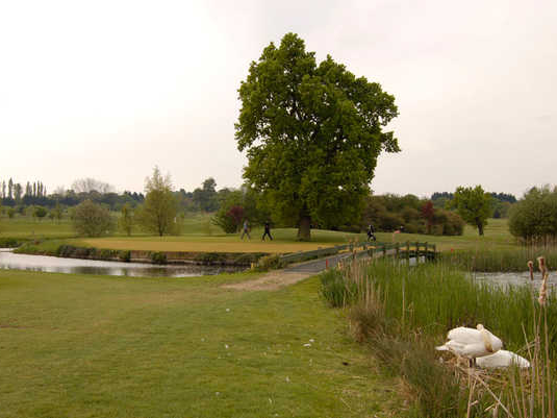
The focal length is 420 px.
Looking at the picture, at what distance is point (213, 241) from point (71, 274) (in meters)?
21.3

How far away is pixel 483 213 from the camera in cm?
6696

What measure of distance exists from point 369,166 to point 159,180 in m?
33.2

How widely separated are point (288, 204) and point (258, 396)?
2885cm

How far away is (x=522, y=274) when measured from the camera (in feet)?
72.1

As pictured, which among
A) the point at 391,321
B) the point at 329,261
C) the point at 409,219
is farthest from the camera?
the point at 409,219

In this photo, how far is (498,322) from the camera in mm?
8082

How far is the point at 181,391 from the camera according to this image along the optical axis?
511 cm

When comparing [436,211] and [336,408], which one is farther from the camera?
[436,211]

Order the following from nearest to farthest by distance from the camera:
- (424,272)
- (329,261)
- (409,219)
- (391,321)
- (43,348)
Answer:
(43,348), (391,321), (424,272), (329,261), (409,219)

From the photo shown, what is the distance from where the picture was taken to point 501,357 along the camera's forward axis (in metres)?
4.82

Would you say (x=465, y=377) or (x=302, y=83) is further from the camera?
(x=302, y=83)

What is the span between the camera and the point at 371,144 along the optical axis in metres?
33.1

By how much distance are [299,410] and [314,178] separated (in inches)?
1021

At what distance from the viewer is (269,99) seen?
32681 millimetres

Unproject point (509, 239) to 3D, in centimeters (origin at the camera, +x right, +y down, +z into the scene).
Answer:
(2556, 333, 4619)

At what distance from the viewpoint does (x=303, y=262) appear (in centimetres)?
2256

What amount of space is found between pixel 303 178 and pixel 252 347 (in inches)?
944

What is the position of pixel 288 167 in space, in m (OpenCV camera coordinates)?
(0.79, -3.18, 31.66)

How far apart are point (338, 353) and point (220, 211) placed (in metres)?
57.5

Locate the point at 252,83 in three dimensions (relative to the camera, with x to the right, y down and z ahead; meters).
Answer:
(-2.10, -10.07, 33.52)

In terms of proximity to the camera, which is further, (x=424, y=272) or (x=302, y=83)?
(x=302, y=83)

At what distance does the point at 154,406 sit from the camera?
4.68 m
